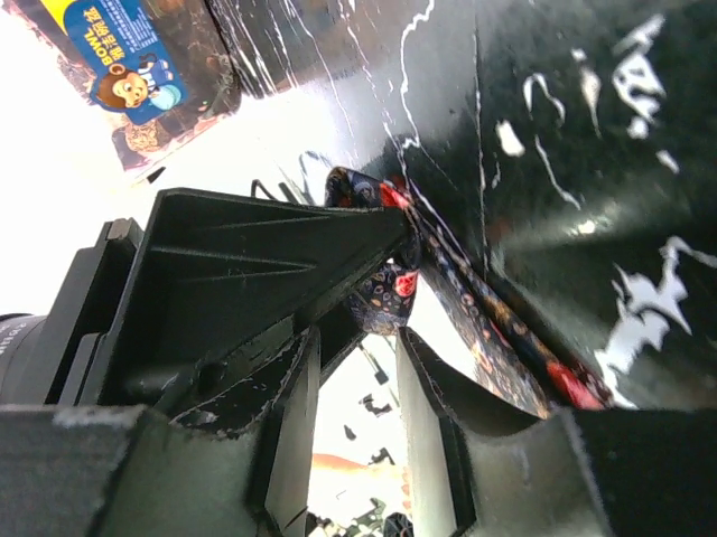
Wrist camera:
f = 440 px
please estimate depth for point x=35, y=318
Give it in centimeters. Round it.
14 centimeters
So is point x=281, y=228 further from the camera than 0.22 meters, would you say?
nope
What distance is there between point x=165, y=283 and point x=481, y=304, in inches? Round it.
4 inches
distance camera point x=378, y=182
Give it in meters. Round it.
0.17 meters
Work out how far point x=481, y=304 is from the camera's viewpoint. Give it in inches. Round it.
6 inches
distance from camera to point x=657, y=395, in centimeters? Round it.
8 centimeters
